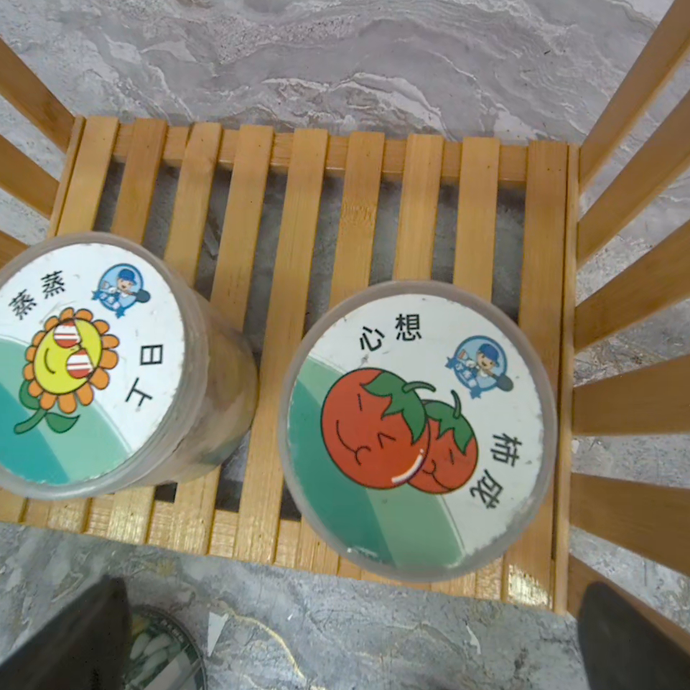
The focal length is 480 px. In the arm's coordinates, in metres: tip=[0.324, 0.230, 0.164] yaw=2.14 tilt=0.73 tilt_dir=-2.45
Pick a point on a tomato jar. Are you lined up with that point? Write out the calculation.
Tomato jar: pixel (418, 431)
Spot straight below the gripper: (371, 565)
Error right in the image ≈ 0.014 m
Error up in the image ≈ 0.035 m
Image right, in the arm's axes = (cos(yaw), sin(yaw)) = (cos(2.14), sin(2.14)) = (-0.539, 0.842)
Image up, in the arm's axes = (-sin(yaw), cos(yaw)) = (-0.842, -0.539)
Move = error right × image right + error up × image up = 0.014 × (-0.539, 0.842) + 0.035 × (-0.842, -0.539) = (-0.037, -0.007) m
Goal = tip + move = (0.324, 0.230) + (-0.037, -0.007) = (0.287, 0.223) m
Length of the move = √((-0.037)² + (-0.007)²) = 0.038 m
Lined up (within 0.02 m)? 0.038 ≥ 0.02, so no
